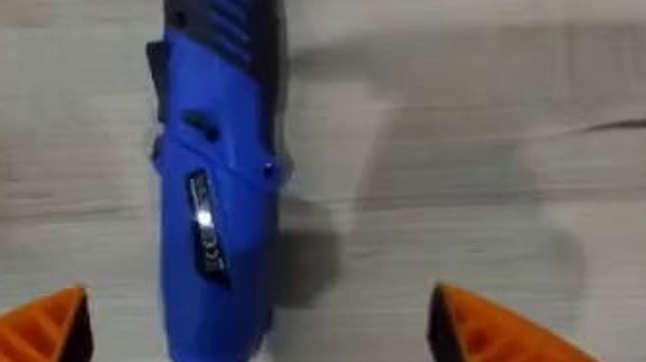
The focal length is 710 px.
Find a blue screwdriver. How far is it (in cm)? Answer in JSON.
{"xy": [213, 57], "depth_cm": 28.7}
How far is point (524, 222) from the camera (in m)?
0.326
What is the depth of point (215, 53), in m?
0.287
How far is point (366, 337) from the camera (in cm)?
34.2
